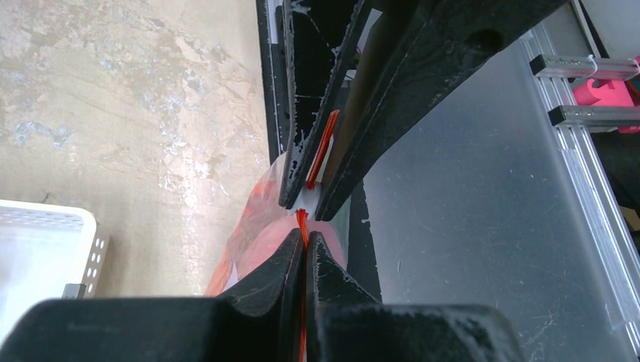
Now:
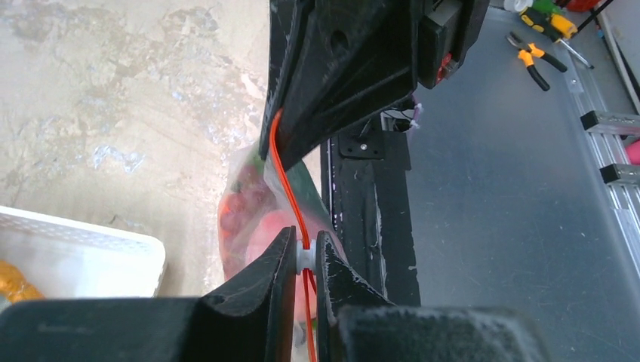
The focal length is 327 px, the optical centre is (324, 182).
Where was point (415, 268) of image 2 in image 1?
[368, 220]
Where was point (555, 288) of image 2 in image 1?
[505, 228]
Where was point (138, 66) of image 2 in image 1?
[57, 34]
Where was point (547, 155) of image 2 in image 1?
[497, 102]
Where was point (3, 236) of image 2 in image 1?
out of view
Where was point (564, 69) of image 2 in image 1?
hidden
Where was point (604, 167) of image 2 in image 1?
[552, 109]
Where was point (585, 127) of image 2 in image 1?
[534, 71]
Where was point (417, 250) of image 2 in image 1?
[370, 204]
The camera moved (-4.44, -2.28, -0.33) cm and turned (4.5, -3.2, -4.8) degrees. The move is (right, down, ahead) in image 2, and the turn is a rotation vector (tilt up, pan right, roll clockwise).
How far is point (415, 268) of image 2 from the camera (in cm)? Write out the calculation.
In image 1: (368, 220)
Lens distortion: small
With the camera's turn undone = (368, 220) rotated by (-4.5, 3.2, 4.8) degrees = (383, 251)
Parallax in x = 383 − 415 = -32 px
Pixels from centre = 383 − 324 = 59 px
Depth = (focal length × move right − pixels from centre × move ahead) / parallax = (327 × (-4.44) − 59 × (-0.33)) / (-32) = (-1451.88 − (-19.47)) / (-32) = -1432.41 / (-32) = 44.8 cm
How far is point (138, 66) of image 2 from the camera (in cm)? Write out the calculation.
In image 1: (57, 34)
Lens distortion: small
With the camera's turn undone = (57, 34) rotated by (-4.5, 3.2, 4.8) degrees = (105, 50)
Parallax in x = 105 − 138 = -33 px
Pixels from centre = 105 − 324 = -219 px
Depth = (focal length × move right − pixels from centre × move ahead) / parallax = (327 × (-4.44) − (-219) × (-0.33)) / (-33) = (-1451.88 − 72.27) / (-33) = -1524.15 / (-33) = 46.2 cm
